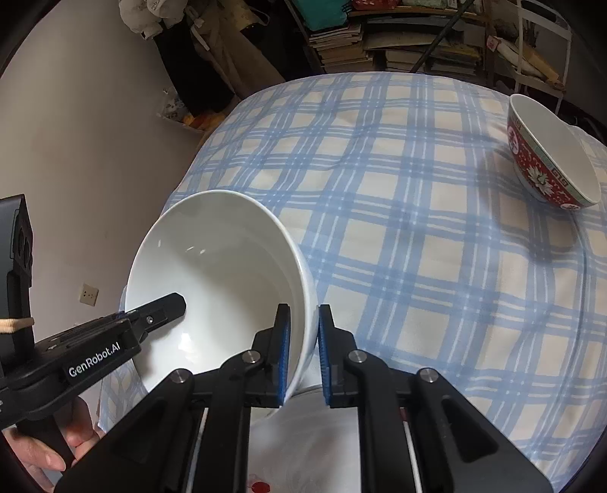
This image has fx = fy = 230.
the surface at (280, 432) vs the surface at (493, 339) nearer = The surface at (493, 339)
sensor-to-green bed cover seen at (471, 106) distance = Can't see any green bed cover
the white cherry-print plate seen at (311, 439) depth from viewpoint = 12.3 cm
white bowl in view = Yep
